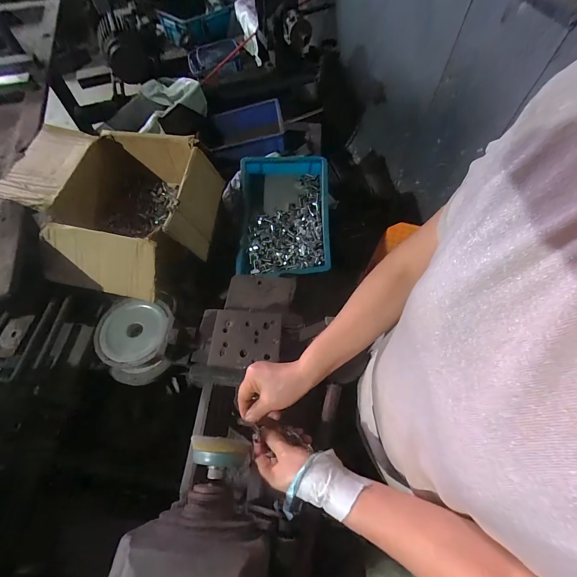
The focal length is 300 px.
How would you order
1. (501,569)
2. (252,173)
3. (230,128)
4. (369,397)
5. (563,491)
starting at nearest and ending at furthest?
(563,491) < (501,569) < (369,397) < (252,173) < (230,128)

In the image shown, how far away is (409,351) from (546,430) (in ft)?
0.34

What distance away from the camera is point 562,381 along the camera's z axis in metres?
0.16

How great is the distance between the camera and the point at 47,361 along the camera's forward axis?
0.68 metres

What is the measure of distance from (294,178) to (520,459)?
2.893ft

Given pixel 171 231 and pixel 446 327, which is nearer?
pixel 446 327

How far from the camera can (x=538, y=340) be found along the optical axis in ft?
0.56

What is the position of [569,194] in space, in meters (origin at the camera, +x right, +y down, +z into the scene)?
(0.168, -0.056, 0.177)

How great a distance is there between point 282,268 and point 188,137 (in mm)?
415

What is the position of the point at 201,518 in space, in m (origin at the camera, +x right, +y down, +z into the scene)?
(-0.093, 0.246, 0.317)

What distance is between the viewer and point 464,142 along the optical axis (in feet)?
3.68

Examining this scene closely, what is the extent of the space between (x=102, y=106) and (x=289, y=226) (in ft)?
3.61

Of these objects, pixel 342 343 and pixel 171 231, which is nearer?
pixel 342 343

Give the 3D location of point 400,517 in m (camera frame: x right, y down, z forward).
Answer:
(0.115, 0.236, 0.305)

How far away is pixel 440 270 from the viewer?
228mm

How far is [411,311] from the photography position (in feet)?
0.80

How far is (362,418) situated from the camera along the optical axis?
45.6cm

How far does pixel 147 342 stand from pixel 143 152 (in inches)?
21.36

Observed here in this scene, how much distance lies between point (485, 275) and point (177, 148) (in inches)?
32.65

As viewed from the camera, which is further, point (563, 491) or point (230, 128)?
point (230, 128)

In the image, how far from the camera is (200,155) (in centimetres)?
78.6

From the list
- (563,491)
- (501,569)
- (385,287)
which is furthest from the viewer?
(385,287)

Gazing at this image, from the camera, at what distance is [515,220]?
19.6 cm
